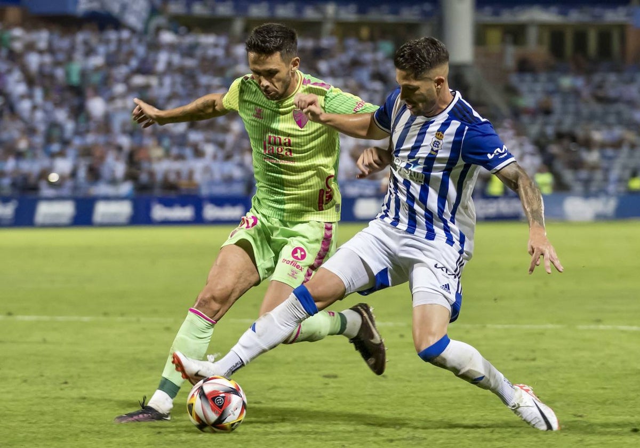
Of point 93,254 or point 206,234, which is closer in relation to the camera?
point 93,254

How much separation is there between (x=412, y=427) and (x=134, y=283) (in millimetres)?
16684

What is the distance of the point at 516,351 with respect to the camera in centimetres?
1670

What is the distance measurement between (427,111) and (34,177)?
39.5 m

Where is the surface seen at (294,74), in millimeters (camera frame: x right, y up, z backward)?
(-161, 946, -12719)

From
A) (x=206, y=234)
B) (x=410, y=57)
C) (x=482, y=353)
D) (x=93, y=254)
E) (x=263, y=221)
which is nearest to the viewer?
(x=410, y=57)

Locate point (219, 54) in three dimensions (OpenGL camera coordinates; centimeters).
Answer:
(-313, 529, -6250)

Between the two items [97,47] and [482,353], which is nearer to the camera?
[482,353]

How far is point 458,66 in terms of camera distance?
7262 centimetres

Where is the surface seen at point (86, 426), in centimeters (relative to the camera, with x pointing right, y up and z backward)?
(-131, -113, -1120)

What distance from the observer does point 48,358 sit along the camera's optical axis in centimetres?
1617

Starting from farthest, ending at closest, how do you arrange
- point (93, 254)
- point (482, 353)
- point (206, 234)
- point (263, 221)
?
point (206, 234) > point (93, 254) > point (482, 353) > point (263, 221)

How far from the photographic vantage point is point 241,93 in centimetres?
1295

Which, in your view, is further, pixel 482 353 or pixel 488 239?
pixel 488 239

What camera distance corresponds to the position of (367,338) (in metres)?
13.6

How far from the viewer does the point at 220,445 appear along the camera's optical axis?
33.5 ft

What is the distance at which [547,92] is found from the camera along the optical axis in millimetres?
74437

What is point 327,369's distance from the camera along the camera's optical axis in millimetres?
15164

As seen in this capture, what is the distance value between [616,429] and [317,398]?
106 inches

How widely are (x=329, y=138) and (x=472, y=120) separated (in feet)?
7.17

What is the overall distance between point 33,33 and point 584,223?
17222 millimetres

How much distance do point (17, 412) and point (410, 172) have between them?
2.82 meters

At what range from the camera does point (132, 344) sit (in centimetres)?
1764
